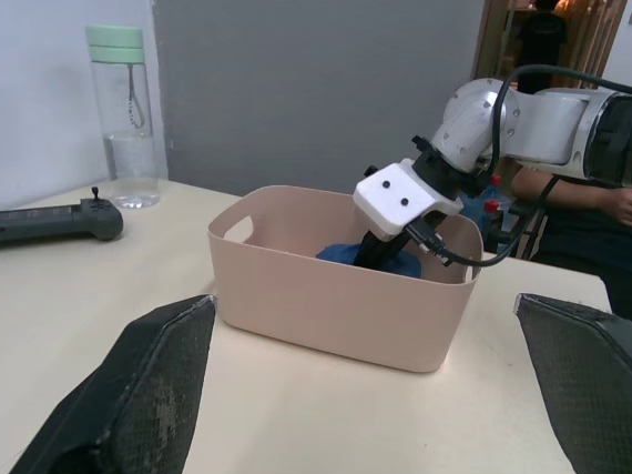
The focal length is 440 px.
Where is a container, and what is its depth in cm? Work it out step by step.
Position in the image: (393, 321)
Edge pixels: (210, 240), (464, 307)
Size in the image = √((464 - 210)² + (307 - 240)²) = 263 px
Physical size ≈ 21.0 cm
Depth = focal length × physical size / size in the image = 440 × 21.0 / 263 = 35.1 cm
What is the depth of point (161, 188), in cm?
75.3
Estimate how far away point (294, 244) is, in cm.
51.2
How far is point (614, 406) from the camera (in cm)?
6.8
